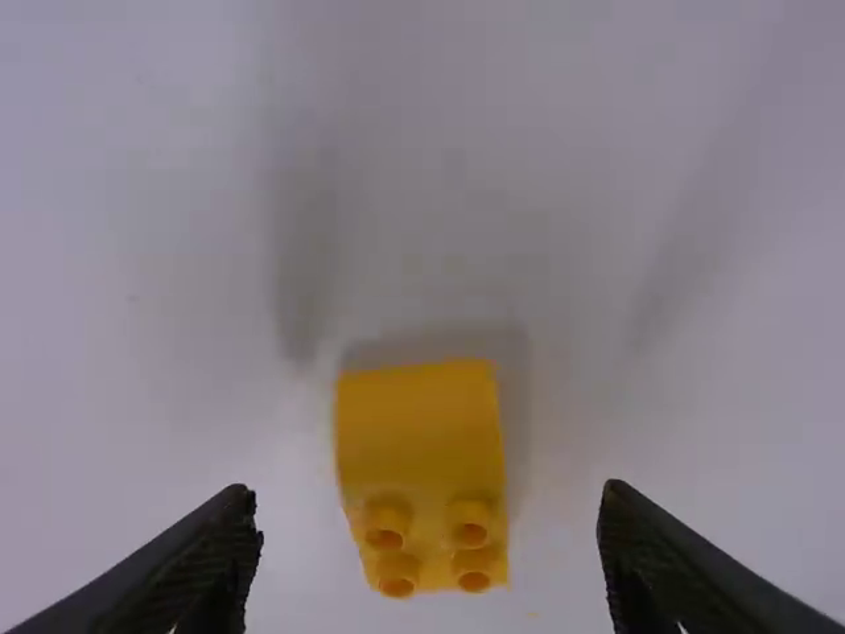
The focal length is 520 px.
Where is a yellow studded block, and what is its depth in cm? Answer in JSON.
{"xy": [417, 436], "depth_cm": 9.3}
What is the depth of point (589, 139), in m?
0.08
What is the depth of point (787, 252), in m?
0.10
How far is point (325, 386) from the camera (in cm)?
11.2
